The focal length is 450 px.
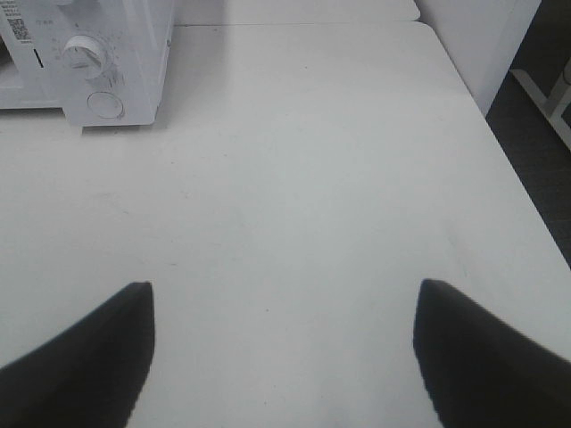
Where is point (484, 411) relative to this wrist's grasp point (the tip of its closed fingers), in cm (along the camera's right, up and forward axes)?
(3.8, -1.0, -3.4)

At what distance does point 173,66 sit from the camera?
61.9 centimetres

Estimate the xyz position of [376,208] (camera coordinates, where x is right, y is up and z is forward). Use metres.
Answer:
(0.095, -0.012, 0.457)

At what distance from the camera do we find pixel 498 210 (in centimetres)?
45.8

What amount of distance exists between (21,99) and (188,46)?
0.25 m

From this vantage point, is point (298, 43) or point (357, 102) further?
point (298, 43)

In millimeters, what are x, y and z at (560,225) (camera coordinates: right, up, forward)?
(891, -93, 1453)

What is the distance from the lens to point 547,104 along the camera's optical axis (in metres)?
1.81

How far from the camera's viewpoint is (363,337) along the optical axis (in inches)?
14.36

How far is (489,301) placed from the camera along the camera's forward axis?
389mm

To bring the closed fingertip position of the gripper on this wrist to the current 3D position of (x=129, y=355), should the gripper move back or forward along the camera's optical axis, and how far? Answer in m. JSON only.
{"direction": "back", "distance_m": 0.019}

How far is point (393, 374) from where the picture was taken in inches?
13.61

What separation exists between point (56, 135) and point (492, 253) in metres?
0.49

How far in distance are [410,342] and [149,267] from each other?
9.25 inches

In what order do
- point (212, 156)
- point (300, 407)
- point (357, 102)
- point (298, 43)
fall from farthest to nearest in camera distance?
point (298, 43)
point (357, 102)
point (212, 156)
point (300, 407)

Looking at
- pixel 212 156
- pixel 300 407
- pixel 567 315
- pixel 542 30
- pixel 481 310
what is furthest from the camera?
pixel 542 30

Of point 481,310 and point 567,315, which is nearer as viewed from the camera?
point 481,310

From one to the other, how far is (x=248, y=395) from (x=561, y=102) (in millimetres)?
1862

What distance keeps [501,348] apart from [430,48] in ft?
2.15

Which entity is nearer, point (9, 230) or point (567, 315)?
point (567, 315)

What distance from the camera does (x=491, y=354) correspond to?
0.08 metres

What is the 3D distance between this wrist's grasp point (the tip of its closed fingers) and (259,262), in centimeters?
29.3

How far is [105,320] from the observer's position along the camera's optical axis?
9.3 centimetres

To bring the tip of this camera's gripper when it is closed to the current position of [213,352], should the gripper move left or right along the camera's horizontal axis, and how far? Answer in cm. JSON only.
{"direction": "left", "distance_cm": 5.6}

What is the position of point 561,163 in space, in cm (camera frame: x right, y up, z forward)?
(101.5, 12.0, 165.0)

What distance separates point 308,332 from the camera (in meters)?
0.37

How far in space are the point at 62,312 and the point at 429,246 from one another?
13.05 inches
